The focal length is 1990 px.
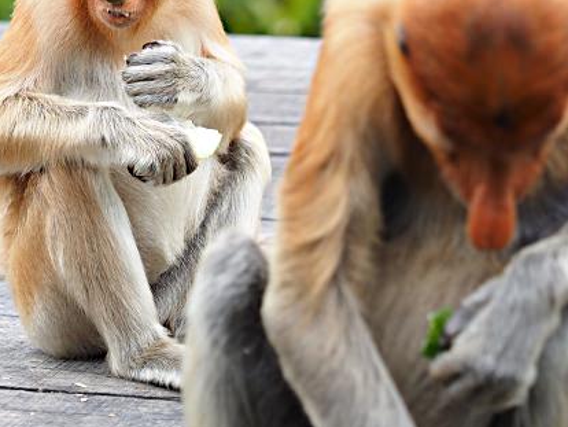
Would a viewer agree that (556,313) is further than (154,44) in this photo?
No

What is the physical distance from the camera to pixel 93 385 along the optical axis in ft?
13.4

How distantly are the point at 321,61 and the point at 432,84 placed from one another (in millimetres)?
289

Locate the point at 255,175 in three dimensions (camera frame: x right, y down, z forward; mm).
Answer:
(-61, -83, 4338)

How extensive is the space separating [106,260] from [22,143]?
0.98 feet

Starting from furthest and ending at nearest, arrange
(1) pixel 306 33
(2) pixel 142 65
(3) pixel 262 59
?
(1) pixel 306 33
(3) pixel 262 59
(2) pixel 142 65

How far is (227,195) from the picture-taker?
14.2ft

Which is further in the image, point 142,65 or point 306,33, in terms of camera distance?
point 306,33

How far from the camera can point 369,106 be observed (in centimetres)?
275

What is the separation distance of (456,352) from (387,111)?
341 millimetres

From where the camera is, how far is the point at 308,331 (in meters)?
2.78

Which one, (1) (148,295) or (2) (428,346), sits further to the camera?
(1) (148,295)

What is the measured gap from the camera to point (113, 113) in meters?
4.03

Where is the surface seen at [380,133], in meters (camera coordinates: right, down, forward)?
(0.13, -0.11, 2.79)

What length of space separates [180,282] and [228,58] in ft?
1.63

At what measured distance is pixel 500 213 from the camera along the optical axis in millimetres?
2589

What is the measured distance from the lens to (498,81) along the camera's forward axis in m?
2.50

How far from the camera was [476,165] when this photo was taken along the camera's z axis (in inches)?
102

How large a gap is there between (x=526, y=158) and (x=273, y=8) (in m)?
4.99

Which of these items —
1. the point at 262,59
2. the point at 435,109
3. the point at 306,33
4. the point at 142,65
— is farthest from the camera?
the point at 306,33

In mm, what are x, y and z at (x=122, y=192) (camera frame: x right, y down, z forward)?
(-341, -43, 4210)

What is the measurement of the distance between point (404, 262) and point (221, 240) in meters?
0.28

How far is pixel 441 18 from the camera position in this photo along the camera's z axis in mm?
2527
